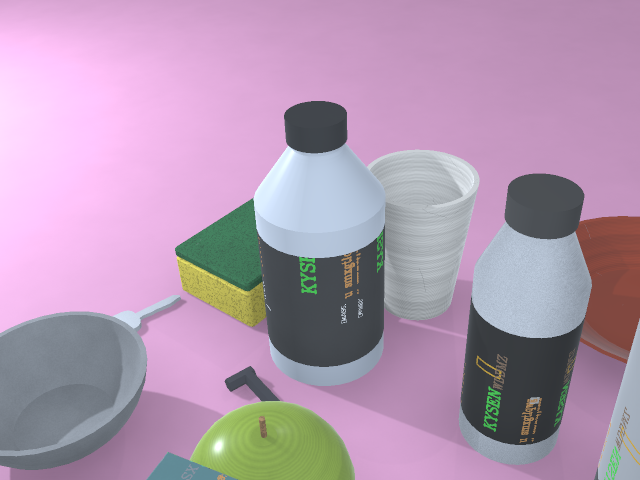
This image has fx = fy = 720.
longest extent of the bottle @ <322, 251> ... 15.6 cm.
estimated width of the bottle @ <322, 251> ... 6.4 cm.
distance from the bottle @ <322, 251> to the cup @ <424, 230> ... 7.3 cm.
depth to the hex key @ <252, 383> ... 39.6 cm.
